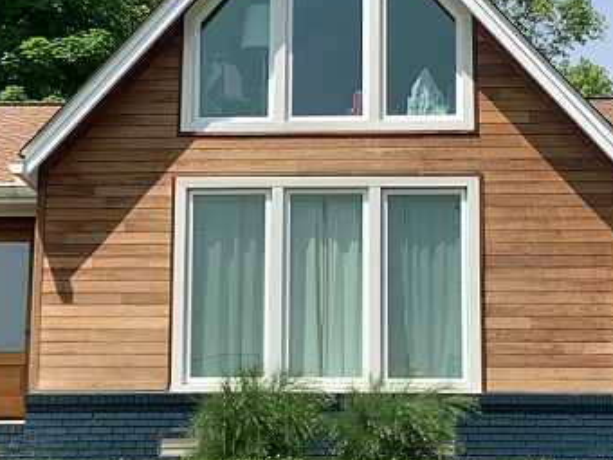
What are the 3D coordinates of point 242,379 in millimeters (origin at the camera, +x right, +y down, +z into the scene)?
(-546, 1279, 10792)

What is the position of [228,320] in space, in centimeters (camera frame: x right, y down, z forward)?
(-71, 81, 1139)

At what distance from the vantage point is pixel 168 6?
11.1 m

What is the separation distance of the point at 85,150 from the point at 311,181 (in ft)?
6.79

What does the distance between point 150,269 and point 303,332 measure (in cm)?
149

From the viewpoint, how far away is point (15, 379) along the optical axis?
1284 cm

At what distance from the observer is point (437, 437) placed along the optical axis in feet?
34.0

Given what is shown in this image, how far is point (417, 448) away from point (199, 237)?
280 cm

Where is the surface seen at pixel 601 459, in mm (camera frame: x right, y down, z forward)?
(2556, 1986, 10865)

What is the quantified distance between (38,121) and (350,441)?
686cm

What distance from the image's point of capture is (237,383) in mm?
10951

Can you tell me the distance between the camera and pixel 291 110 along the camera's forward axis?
11.5m

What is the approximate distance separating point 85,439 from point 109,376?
0.59 meters

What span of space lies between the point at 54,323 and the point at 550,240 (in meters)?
4.49

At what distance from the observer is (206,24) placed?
11.6 m

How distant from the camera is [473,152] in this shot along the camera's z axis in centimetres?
1131

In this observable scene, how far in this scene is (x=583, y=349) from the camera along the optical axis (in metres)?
11.0

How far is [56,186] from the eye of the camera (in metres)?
11.5
